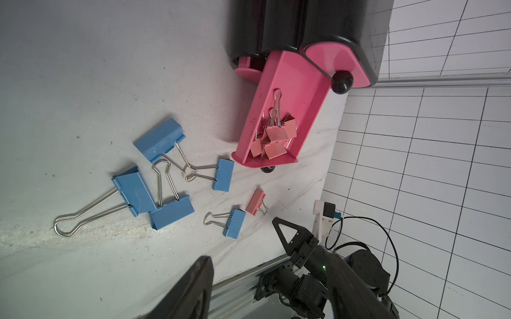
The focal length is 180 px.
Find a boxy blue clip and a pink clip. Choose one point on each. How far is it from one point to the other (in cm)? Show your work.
Boxy blue clip: pixel (157, 143), depth ≈ 21.1 cm
Pink clip: pixel (256, 201), depth ≈ 40.0 cm
Offset in the image plane ≈ 15.2 cm
Depth offset = 40.0 − 21.1 = 18.9 cm
Straight-line distance = √(offset in the image plane² + depth offset²) = √(15.2² + 18.9²) = 24.3 cm
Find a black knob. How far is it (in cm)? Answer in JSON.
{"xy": [341, 83], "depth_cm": 24.9}
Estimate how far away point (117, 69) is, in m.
0.180
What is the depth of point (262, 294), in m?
0.504
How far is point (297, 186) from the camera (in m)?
0.585
